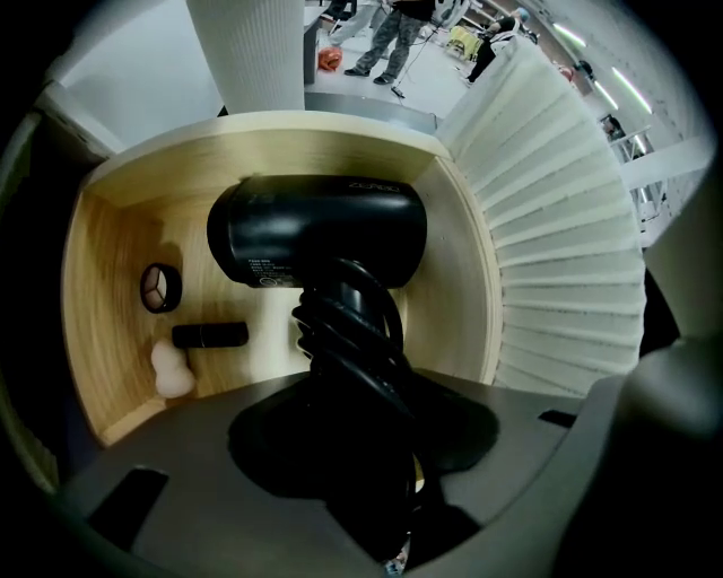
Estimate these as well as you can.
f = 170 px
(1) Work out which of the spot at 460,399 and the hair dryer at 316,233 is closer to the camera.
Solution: The spot at 460,399.
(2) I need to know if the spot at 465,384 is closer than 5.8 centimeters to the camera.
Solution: No.
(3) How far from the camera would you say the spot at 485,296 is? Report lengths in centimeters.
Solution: Around 8.3 centimeters.
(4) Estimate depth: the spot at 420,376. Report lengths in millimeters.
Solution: Around 88 millimeters.
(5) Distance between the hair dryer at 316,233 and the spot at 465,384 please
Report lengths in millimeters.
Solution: Around 117 millimeters.
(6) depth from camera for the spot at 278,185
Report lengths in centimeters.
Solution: Around 8.8 centimeters.
